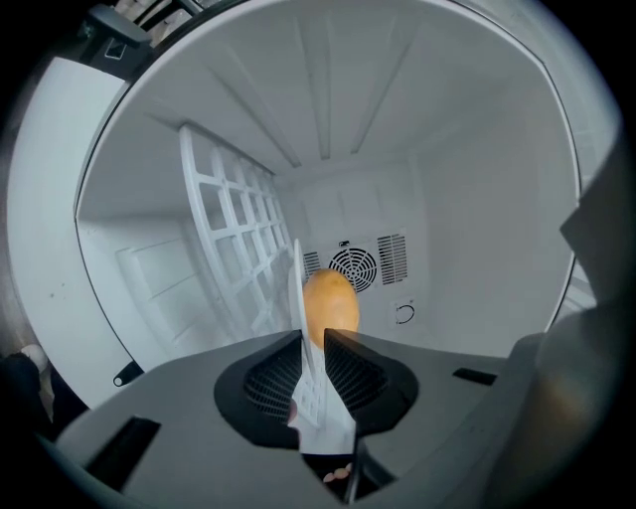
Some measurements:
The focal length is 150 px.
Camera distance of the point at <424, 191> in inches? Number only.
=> 7.6
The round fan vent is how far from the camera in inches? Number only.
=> 9.7
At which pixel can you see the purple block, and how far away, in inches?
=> can't see any purple block
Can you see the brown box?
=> nope
